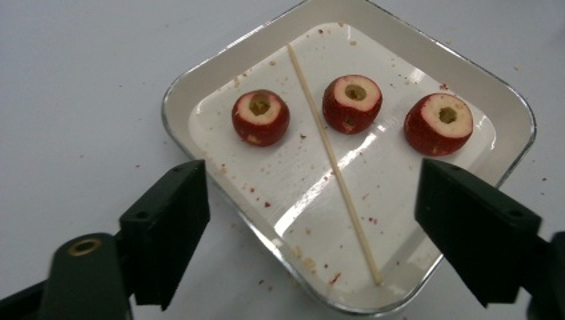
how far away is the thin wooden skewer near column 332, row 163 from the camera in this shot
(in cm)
14.7 centimetres or so.
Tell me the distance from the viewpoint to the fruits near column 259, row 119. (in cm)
It's roughly 14.0 centimetres from the lens.
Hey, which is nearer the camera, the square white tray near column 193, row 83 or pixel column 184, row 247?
The closer one is pixel column 184, row 247.
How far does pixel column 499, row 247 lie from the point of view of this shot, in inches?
I'd estimate 2.5 inches.
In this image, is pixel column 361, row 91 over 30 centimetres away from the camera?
No.
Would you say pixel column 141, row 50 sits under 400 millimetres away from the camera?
Yes.
